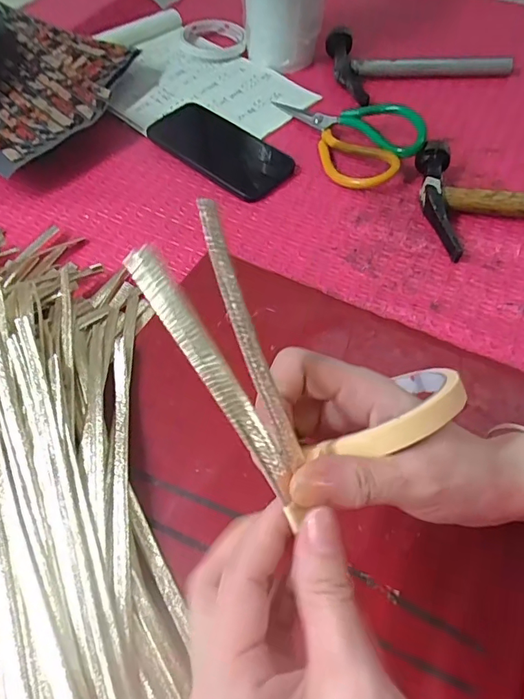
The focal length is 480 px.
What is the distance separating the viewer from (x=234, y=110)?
56.2 cm

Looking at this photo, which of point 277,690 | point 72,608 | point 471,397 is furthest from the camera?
point 471,397

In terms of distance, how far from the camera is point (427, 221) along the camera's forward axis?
1.494 feet

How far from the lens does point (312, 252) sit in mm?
444

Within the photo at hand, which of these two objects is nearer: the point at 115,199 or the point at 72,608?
the point at 72,608

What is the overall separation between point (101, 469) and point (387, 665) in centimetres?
19.1

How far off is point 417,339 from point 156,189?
0.31 m

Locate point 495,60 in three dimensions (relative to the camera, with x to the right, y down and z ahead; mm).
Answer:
(280, -347, 575)

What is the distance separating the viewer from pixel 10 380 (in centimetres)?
31.6

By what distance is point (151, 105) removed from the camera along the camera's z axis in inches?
22.71

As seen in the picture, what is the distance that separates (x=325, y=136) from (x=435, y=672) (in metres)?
0.49

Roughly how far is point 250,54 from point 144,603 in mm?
637

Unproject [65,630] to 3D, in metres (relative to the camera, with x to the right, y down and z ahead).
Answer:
(-0.097, 0.138, 0.235)

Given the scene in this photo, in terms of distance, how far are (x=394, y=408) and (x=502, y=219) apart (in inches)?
13.65

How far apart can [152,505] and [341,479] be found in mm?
170

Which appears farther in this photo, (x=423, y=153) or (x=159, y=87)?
(x=159, y=87)

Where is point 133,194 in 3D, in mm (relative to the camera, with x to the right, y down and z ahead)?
(-132, -159, 492)

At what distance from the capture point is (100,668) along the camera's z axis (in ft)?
0.75

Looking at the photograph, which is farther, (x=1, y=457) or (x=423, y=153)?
(x=423, y=153)

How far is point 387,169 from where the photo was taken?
47.8 centimetres

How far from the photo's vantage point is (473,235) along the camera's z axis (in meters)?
0.45

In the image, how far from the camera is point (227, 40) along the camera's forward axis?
0.66 metres

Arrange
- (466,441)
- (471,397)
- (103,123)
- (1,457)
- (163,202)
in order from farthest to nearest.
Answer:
(103,123) → (163,202) → (471,397) → (1,457) → (466,441)
